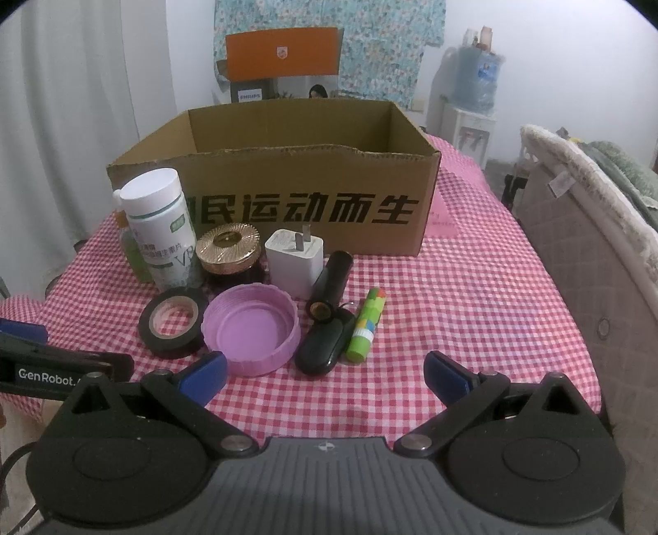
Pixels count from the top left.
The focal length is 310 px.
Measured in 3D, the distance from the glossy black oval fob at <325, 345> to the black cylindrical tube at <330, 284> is 5 cm.
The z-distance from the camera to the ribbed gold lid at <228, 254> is 24 cm.
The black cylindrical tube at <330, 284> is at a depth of 23 cm.
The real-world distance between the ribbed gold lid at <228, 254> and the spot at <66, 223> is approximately 123 cm.
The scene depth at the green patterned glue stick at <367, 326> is 21 cm.
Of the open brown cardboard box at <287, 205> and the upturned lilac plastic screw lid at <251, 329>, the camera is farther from the open brown cardboard box.
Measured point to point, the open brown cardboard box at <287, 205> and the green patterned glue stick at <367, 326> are 12 cm apart.
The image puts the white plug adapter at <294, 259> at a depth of 23 cm.
